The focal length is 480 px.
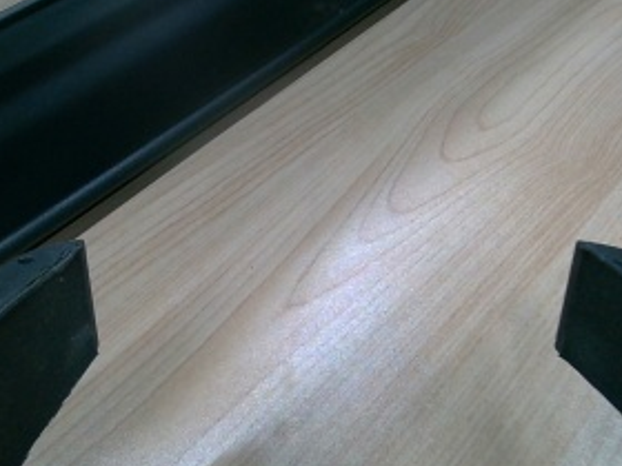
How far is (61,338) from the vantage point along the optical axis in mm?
79

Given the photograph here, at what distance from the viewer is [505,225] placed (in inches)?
7.79

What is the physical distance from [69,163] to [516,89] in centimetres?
22.2

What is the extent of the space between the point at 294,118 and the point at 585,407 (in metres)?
0.175

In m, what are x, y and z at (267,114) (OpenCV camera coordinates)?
(-0.023, -0.063, 0.255)

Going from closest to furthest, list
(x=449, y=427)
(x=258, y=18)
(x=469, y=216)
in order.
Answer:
(x=449, y=427) → (x=469, y=216) → (x=258, y=18)

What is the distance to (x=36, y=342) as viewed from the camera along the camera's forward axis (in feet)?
0.236

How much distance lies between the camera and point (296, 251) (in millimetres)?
199

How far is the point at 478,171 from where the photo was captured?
21.7cm

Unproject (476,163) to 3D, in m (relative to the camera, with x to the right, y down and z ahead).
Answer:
(0.073, -0.031, 0.220)

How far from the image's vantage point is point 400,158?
0.226 meters

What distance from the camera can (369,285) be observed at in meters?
0.186

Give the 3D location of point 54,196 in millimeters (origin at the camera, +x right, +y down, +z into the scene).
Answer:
(-115, -16, 208)

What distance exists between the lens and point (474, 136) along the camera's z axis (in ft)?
0.757

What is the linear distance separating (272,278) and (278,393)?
4.7 centimetres

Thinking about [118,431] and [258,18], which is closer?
[118,431]

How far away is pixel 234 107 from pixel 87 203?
0.086 metres

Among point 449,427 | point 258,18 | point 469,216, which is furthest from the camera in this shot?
point 258,18

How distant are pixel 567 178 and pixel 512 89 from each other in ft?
0.206

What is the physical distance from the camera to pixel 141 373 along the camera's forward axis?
0.171 m

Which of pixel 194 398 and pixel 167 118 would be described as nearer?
pixel 194 398

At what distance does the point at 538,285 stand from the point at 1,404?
0.560 feet
